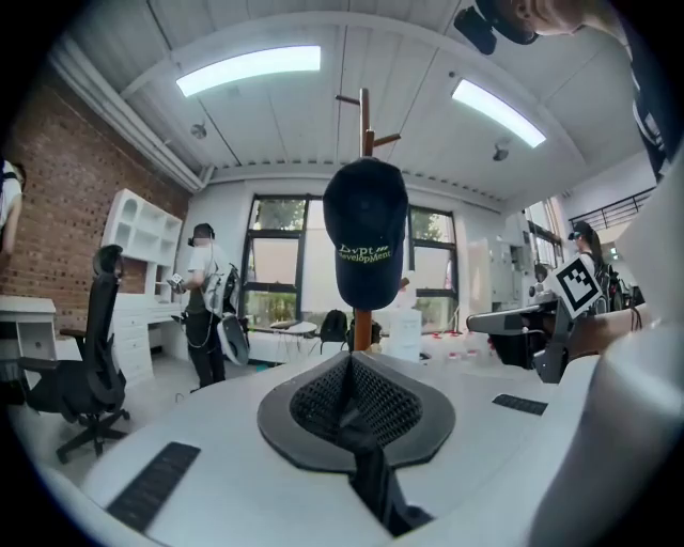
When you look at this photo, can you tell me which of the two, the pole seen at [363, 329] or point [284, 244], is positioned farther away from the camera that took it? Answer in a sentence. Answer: For the pole seen at [363, 329] versus point [284, 244], the deeper object is point [284, 244].
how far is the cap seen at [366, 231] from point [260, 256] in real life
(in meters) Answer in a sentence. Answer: The 3D distance between point [260, 256] and the cap seen at [366, 231] comes to 2.44 meters.
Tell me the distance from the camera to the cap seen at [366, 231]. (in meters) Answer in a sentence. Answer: The cap seen at [366, 231] appears at a camera distance of 0.25 meters.
